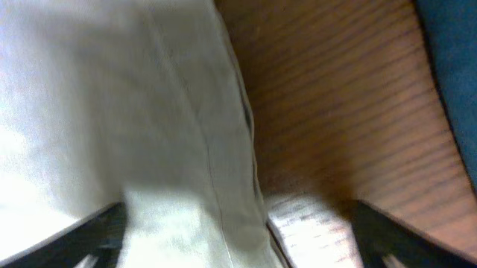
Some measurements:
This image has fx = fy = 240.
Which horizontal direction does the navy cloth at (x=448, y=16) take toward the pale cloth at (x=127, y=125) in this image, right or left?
left

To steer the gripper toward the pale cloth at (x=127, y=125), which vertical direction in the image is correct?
up

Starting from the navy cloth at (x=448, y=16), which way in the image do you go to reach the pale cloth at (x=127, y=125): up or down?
down

